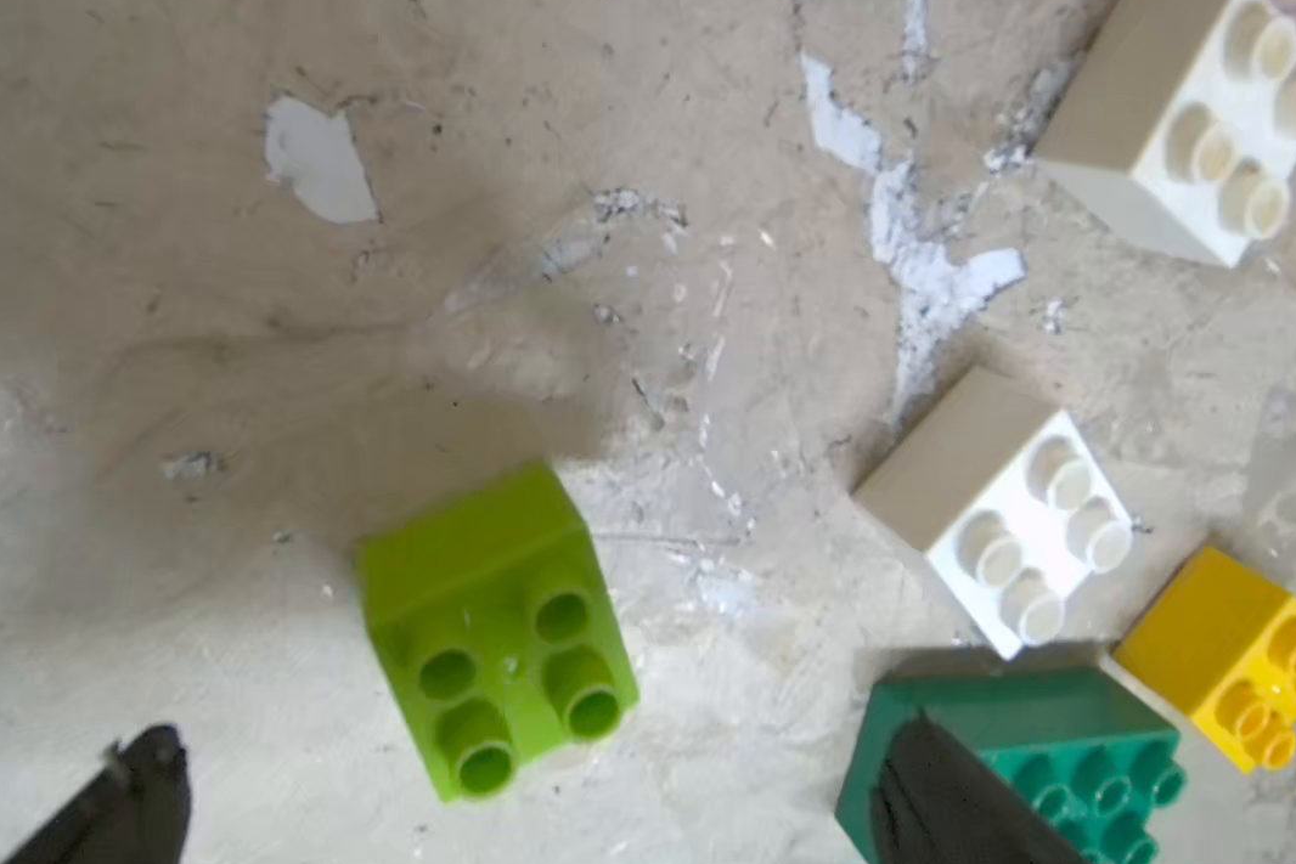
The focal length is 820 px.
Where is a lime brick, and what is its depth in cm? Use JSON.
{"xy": [491, 625], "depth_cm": 10.8}
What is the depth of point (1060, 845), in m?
0.074
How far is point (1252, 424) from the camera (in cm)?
17.9
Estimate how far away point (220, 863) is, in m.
0.129
